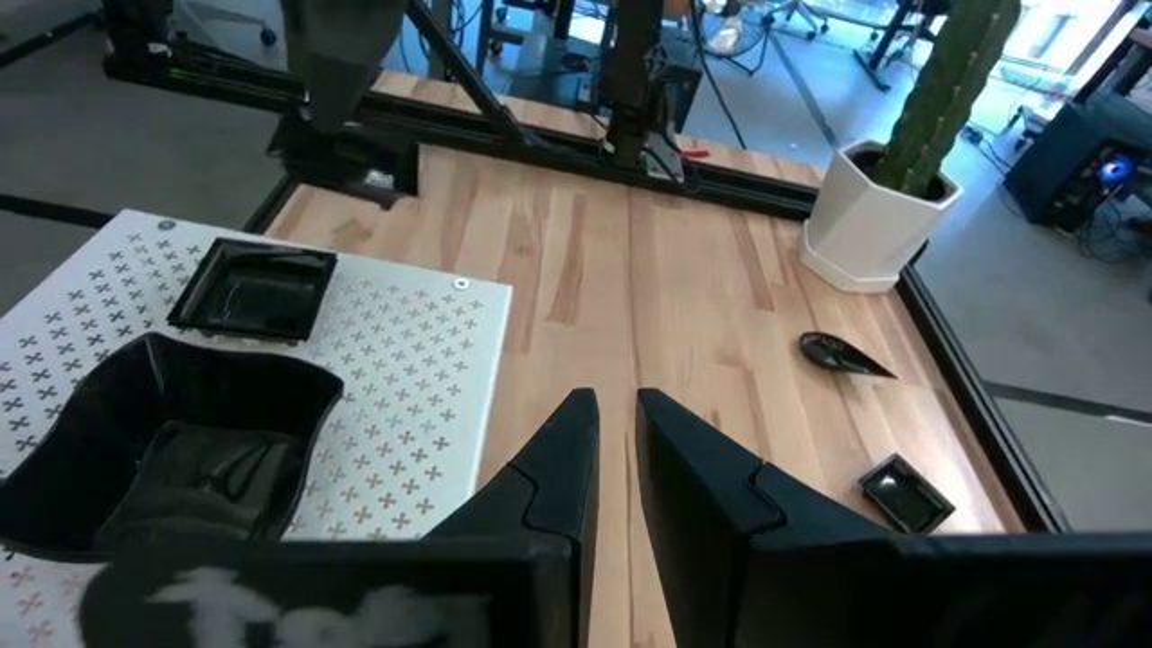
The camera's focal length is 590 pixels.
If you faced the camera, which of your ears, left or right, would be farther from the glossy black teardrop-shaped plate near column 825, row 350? right
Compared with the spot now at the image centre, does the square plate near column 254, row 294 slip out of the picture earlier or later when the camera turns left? later
